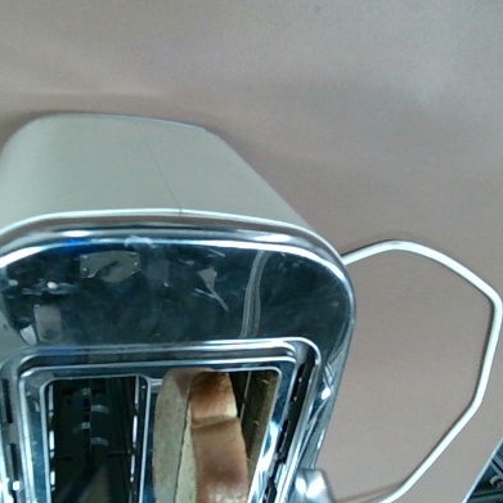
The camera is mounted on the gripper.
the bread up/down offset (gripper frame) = up 0.5 cm
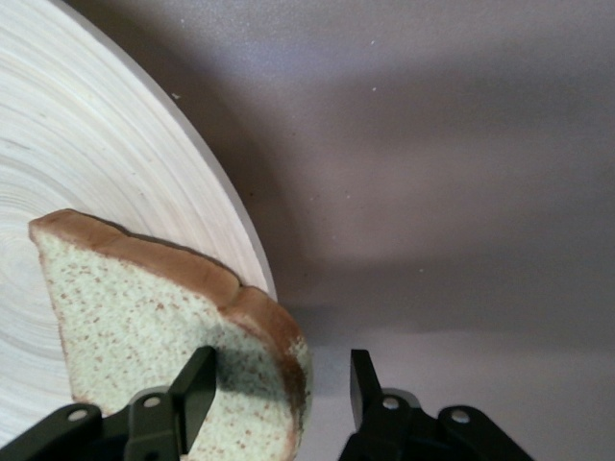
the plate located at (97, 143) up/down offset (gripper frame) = up 9.6 cm
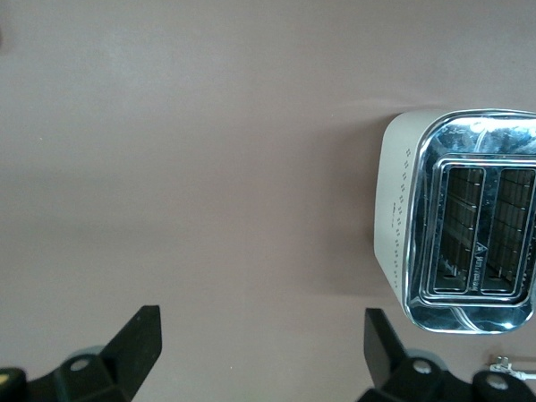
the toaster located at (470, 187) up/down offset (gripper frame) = up 3.8 cm
